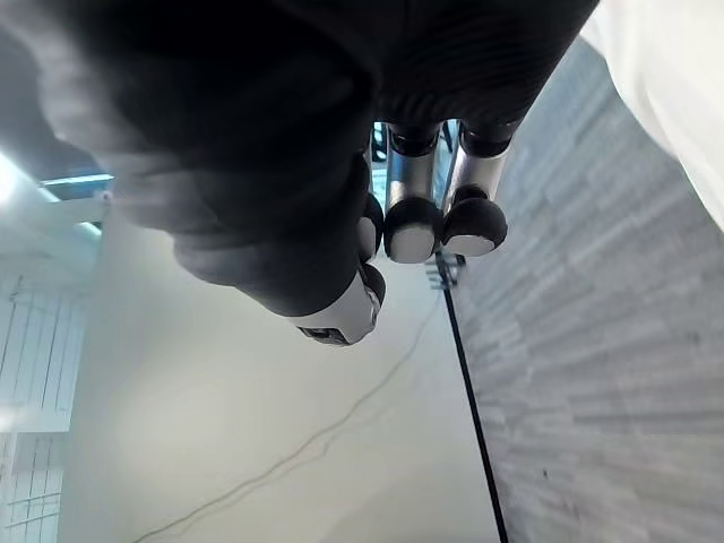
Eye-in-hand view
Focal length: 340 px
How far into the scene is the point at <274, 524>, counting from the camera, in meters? Roughly 1.970 meters.
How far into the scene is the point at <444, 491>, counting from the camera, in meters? Roughly 2.110 meters.
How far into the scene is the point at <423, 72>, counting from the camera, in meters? Roughly 0.072 meters.
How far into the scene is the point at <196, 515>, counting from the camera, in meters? Roughly 1.967 meters.
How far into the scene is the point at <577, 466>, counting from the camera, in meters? Roughly 1.251 meters.
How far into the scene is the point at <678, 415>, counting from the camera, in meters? Roughly 0.840 meters.
